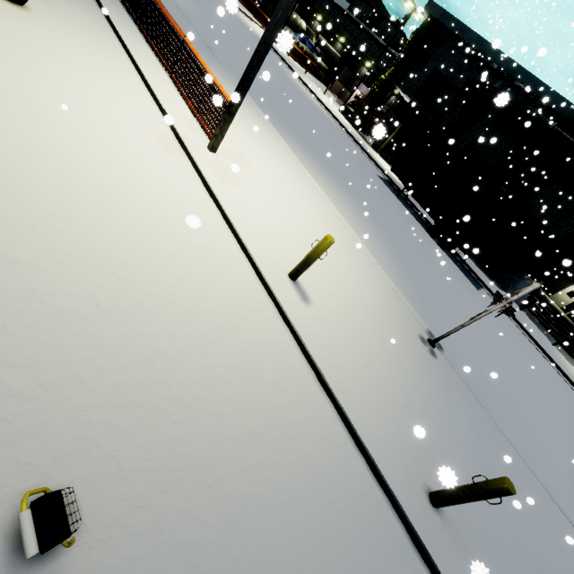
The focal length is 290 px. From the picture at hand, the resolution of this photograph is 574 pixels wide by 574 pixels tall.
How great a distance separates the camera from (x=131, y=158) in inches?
206

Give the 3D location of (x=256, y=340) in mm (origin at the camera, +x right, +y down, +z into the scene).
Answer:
(-461, 819, 4402)

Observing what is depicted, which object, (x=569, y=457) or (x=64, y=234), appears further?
(x=569, y=457)

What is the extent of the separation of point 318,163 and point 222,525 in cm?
1372

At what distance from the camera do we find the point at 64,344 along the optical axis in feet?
9.34

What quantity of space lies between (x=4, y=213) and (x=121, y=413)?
8.74 feet

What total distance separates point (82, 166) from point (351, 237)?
7.16 metres

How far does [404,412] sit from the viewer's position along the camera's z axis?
17.5ft

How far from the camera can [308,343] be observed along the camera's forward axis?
4848mm

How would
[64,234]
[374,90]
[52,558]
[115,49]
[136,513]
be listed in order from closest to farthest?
[52,558] → [136,513] → [64,234] → [115,49] → [374,90]

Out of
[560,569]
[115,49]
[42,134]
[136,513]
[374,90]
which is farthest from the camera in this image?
[374,90]

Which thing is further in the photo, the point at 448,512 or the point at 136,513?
the point at 448,512

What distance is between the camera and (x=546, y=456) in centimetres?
884

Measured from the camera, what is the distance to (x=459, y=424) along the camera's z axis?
20.6 ft

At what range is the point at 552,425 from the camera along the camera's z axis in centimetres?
1107

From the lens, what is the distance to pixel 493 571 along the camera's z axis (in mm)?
4281

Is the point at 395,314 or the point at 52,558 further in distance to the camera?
the point at 395,314

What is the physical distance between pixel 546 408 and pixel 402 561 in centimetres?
1256

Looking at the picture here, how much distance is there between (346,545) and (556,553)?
215 inches

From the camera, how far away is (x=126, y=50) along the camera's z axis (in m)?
7.80

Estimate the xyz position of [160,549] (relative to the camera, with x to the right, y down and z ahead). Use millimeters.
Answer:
(-1055, 2182, 2387)

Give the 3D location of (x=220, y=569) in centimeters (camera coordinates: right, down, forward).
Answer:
(-59, 249, 253)

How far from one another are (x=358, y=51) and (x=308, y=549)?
5005 cm
